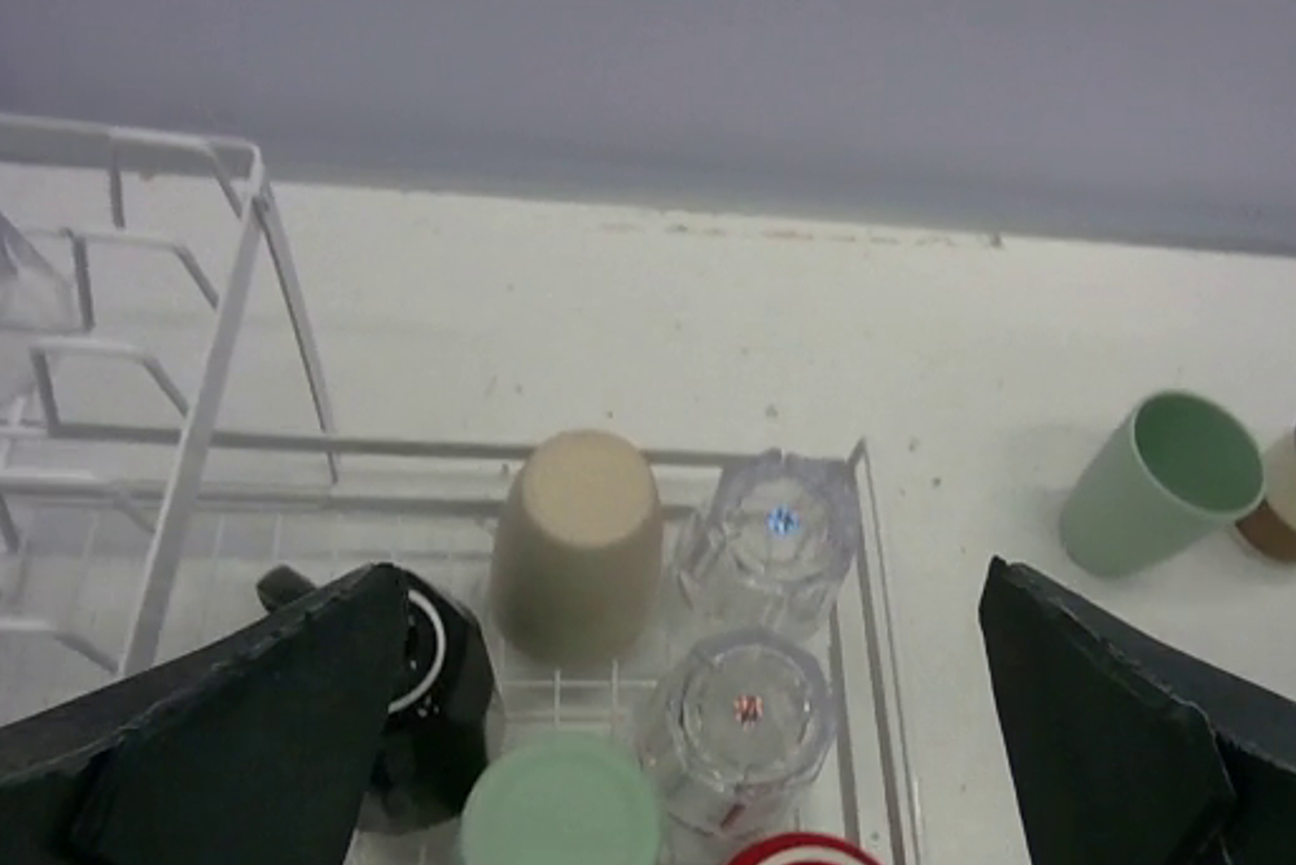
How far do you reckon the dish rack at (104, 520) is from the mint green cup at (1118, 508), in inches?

20.4 inches

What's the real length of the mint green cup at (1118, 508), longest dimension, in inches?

4.6 inches

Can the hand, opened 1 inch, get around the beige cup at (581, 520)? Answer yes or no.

no

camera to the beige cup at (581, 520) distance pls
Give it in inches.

14.5 inches

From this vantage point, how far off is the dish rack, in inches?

18.8 inches

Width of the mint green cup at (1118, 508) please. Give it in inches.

2.7 inches

